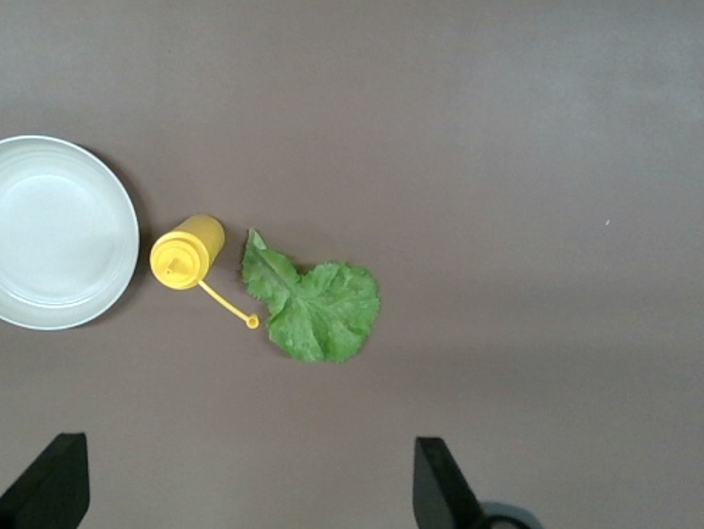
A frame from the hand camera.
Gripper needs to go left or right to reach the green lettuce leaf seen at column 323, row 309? Right
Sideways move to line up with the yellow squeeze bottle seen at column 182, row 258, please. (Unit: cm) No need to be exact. 7 centimeters to the left
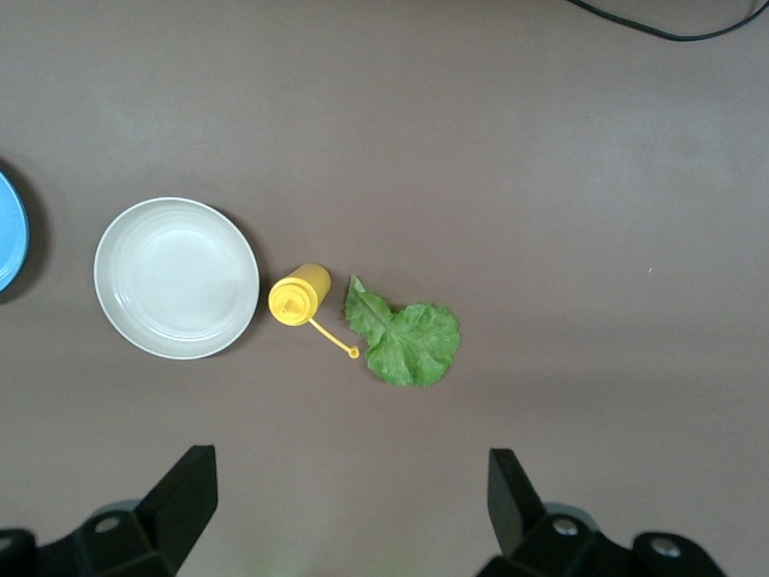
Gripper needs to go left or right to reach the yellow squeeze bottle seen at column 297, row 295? Left
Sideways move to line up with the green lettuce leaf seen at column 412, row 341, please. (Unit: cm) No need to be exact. 5 centimeters to the right
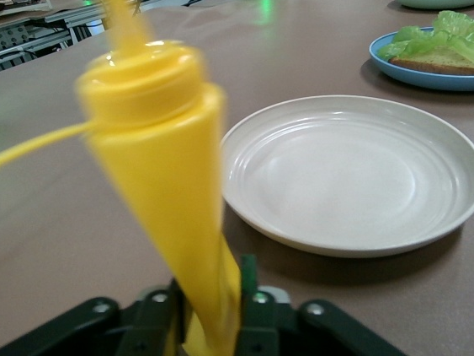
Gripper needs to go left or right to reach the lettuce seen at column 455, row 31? Right
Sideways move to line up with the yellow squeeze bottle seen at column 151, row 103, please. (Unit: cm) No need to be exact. 1 centimeter to the left
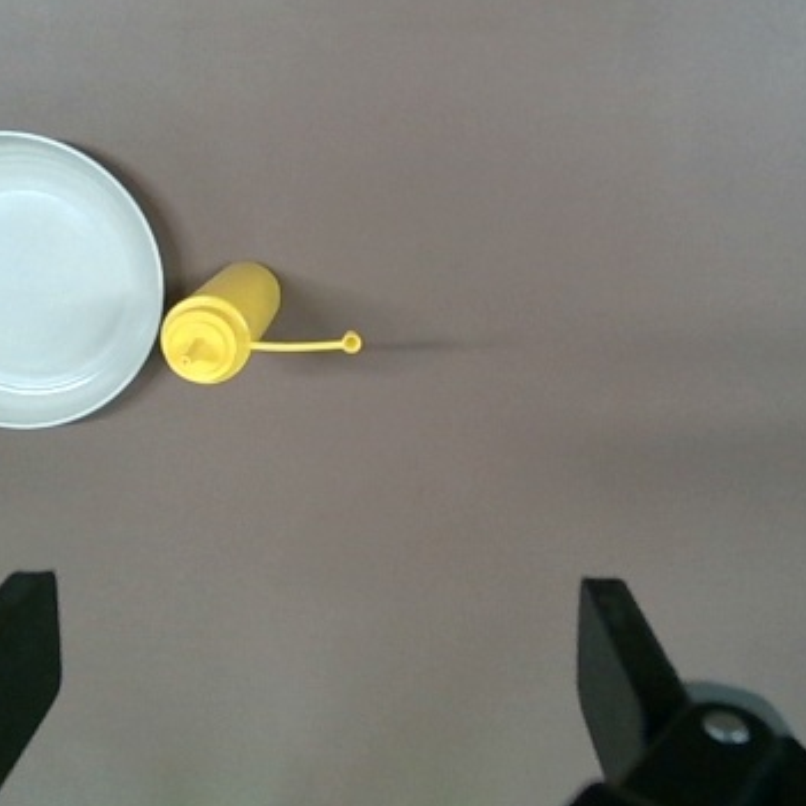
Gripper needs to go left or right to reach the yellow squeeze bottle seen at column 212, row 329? Left
